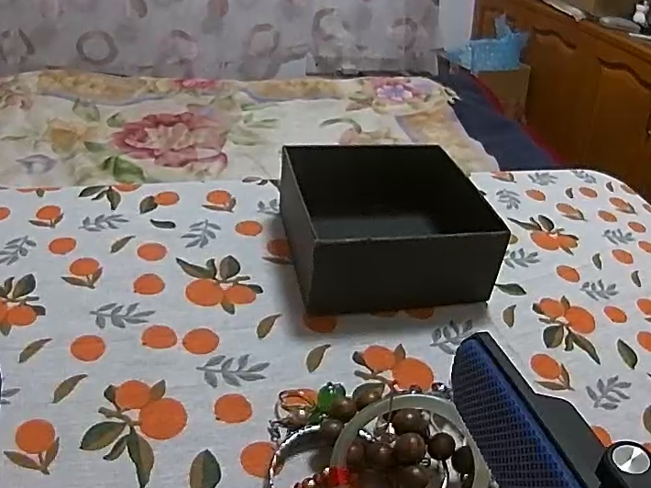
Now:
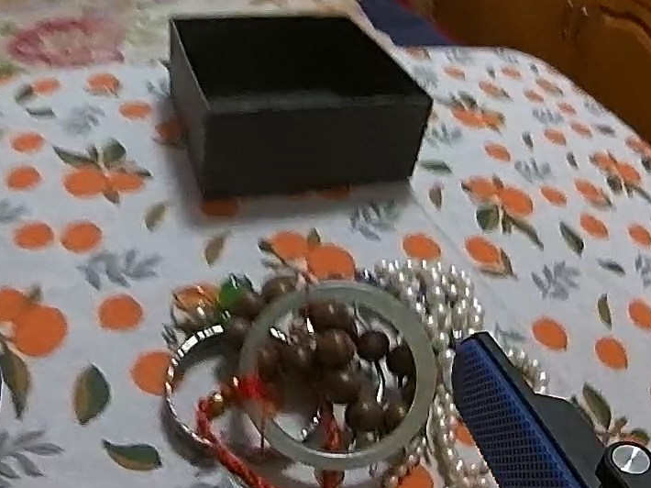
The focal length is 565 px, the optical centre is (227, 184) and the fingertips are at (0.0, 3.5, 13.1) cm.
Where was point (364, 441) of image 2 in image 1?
out of view
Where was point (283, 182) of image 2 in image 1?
[377, 300]
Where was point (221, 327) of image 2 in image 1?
[318, 426]
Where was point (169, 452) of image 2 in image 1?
out of view
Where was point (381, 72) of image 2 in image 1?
[468, 202]
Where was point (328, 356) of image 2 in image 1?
[404, 454]
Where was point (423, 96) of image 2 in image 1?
[502, 229]
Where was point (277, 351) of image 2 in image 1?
[363, 448]
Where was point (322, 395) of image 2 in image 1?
[396, 485]
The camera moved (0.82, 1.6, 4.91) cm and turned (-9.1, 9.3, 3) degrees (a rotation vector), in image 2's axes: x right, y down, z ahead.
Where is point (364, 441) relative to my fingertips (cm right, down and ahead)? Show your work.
Match in image 1: out of view, so can't triangulate
Estimated depth ≈ 18.5 cm
Right of the camera ≈ 5.0 cm
Down from the camera ≈ 9.3 cm
Offset = (right, down, depth) - fingertips = (5.0, 9.3, 18.5) - (0.0, 3.5, 13.1) = (5.0, 5.8, 5.4) cm
Between the fingers? no
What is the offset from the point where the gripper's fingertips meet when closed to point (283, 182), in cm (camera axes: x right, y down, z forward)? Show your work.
Match in image 1: (377, 300)
Lens distortion: too large to triangulate
Estimated depth ≈ 30.4 cm
Right of the camera = (x - centre x) × depth / focal length = (283 - 227) × 30.4 / 565 = 3.0 cm
Down from the camera = (y - centre y) × depth / focal length = (182 - 184) × 30.4 / 565 = -0.1 cm
Offset = (right, down, depth) - fingertips = (3.0, -0.1, 30.4) - (0.0, 3.5, 13.1) = (3.0, -3.6, 17.3) cm
Between the fingers? no
